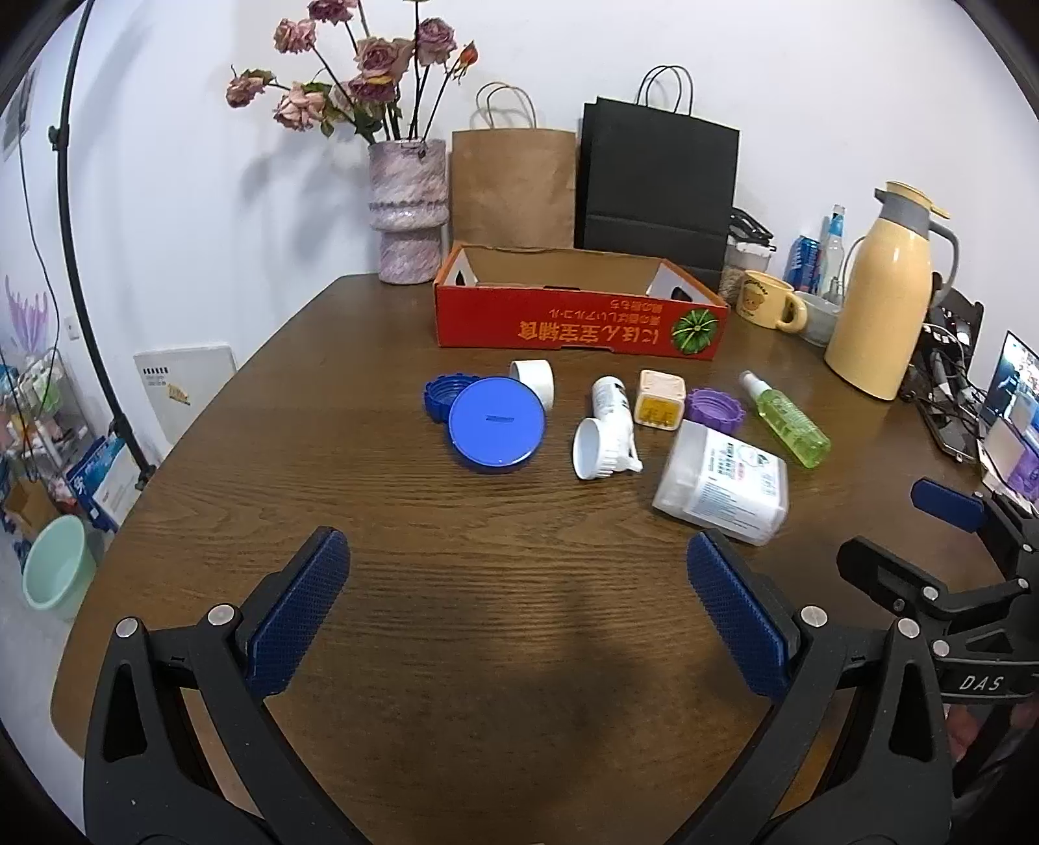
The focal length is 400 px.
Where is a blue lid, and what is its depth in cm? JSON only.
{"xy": [495, 424], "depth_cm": 26.3}
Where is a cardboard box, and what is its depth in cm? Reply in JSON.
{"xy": [495, 298], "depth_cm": 38.6}
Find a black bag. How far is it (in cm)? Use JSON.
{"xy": [654, 174], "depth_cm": 51.4}
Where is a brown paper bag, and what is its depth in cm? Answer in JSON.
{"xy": [510, 177], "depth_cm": 55.8}
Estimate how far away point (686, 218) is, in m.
0.549
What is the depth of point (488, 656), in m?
0.164
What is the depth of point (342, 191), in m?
0.600
